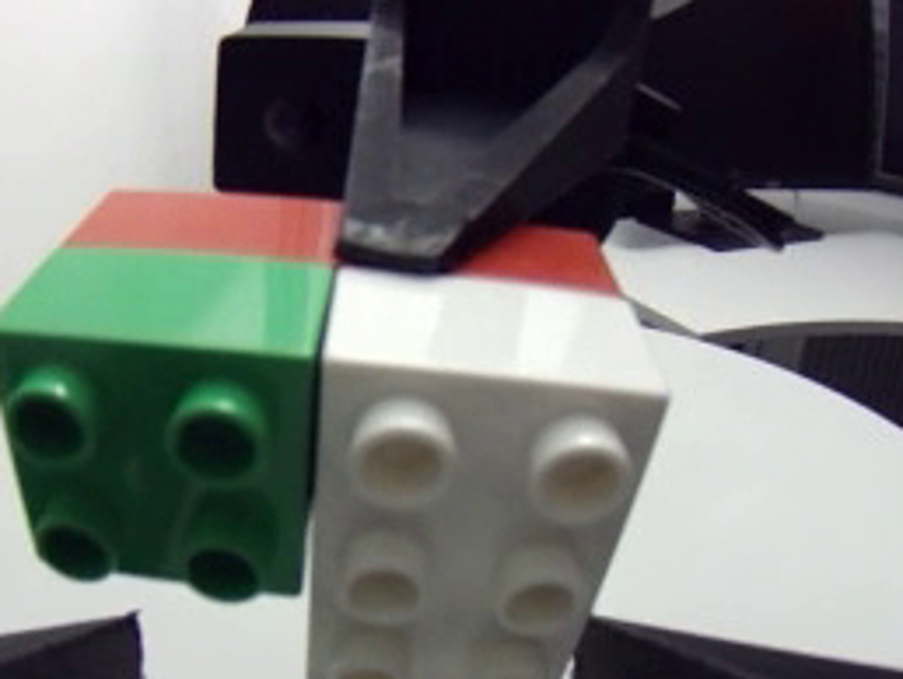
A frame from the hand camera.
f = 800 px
- What distance separates the red brick @ (204, 225) from the green brick @ (159, 432)?
- About 2.8cm, straight-line.
- How wide is the green brick @ (159, 432) from the gripper's point of view?
- That'd be about 2.9cm.
- i need the depth for the green brick @ (159, 432)
- Somewhere near 7.1cm.
- What distance separates the red brick @ (204, 225) from the camera?
- I'd say 8.7cm.
